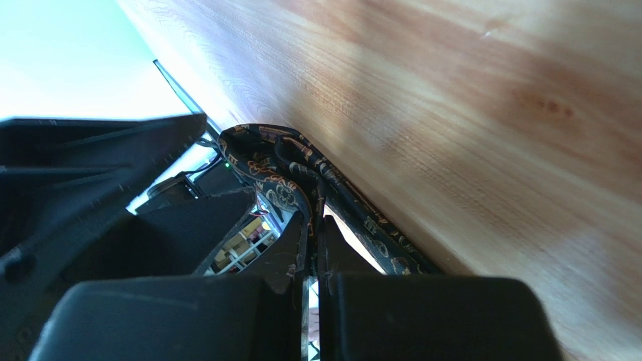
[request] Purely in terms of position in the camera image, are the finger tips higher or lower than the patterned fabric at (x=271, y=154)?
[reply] Lower.
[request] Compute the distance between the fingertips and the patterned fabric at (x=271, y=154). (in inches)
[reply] Roughly 1.5 inches.
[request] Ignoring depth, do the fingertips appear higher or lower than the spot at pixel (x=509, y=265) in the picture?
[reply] Higher.
